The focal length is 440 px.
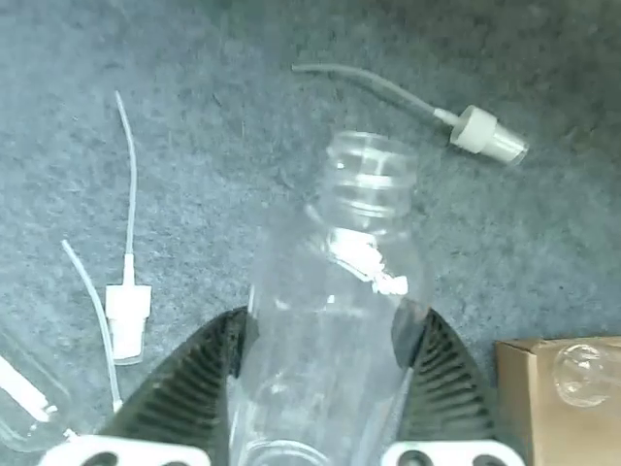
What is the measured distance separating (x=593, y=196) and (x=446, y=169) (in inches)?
3.59

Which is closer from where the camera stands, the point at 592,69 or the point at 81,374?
the point at 81,374

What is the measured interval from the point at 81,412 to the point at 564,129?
324 millimetres

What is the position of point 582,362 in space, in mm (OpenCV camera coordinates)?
(152, 75, 256)

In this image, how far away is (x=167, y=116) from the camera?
0.830ft

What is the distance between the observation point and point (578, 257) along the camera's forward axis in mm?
264

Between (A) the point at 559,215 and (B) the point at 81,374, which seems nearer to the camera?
(B) the point at 81,374

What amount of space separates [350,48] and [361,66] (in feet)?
0.041

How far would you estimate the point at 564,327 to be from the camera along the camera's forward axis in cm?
26.1

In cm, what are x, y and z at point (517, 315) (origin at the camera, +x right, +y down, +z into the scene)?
(11.6, 4.8, 26.0)

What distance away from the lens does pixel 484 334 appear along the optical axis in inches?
10.15

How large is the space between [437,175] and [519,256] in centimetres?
6.9

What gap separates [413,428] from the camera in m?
0.087

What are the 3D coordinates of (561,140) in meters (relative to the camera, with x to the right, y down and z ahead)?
(0.145, -0.057, 0.266)

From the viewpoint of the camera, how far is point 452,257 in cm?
25.9

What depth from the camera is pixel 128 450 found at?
6.7 centimetres

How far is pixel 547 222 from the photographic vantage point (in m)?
0.264

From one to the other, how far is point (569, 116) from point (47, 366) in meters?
0.335

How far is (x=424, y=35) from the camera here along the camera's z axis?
0.264 metres

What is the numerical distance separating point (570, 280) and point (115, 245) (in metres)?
0.266
